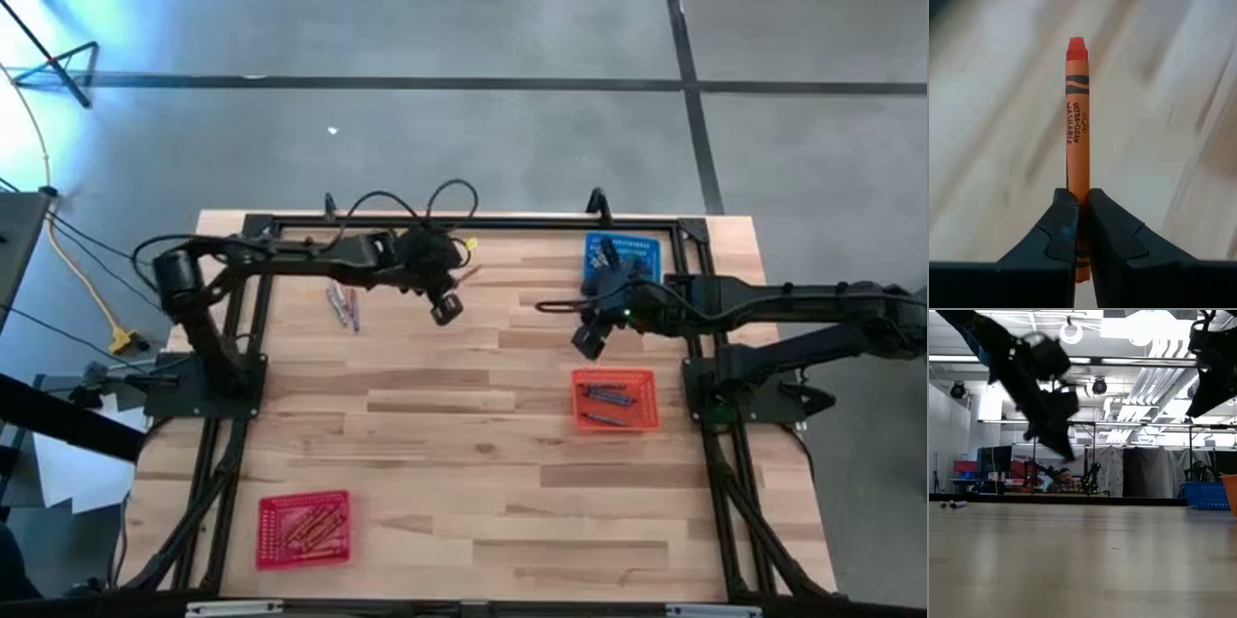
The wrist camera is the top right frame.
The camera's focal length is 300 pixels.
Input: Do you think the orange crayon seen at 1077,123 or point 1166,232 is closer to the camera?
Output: the orange crayon seen at 1077,123
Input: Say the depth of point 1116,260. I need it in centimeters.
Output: ~7 cm
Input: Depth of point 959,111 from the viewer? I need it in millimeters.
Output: ~209 mm
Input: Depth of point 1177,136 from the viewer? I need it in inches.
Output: ~9 in
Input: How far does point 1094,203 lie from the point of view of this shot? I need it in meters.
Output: ~0.09 m
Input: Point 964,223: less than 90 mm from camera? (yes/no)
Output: no
